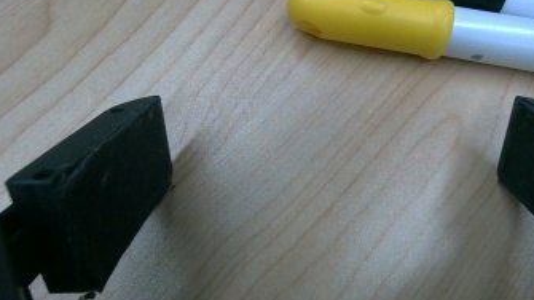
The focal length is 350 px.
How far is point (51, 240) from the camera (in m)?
0.053
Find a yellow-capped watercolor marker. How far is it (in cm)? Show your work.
Position in the image: (423, 27)
Edge pixels: (465, 57), (472, 10)
Apparent size = √((472 - 465)² + (57 - 10)²) = 48 px
True size ≈ 1.3 cm
Distance from the camera = focal length × true size / apparent size = 350 × 1.3 / 48 = 9.5 cm
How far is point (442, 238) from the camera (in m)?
0.088
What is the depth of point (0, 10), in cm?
11.5
